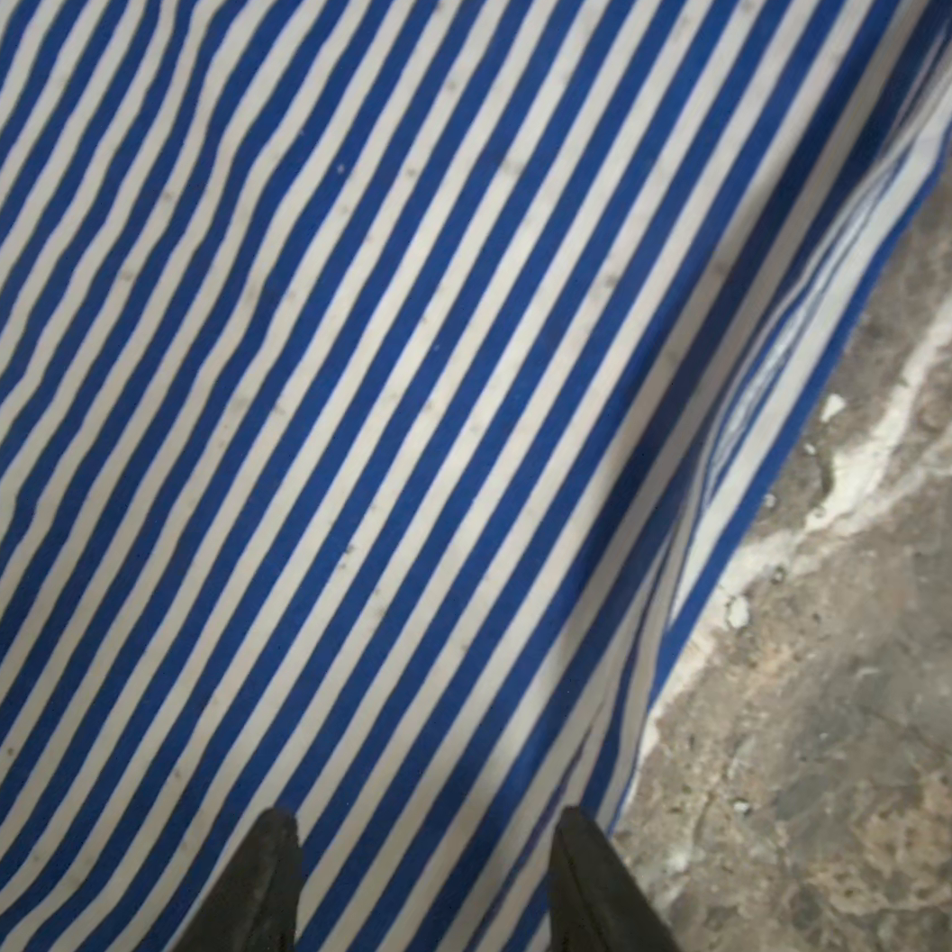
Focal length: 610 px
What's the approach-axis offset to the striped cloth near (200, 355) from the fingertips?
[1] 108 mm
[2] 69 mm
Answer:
2
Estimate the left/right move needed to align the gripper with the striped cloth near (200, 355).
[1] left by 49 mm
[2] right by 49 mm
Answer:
1
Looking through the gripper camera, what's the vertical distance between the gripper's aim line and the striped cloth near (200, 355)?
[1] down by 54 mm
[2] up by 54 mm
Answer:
2
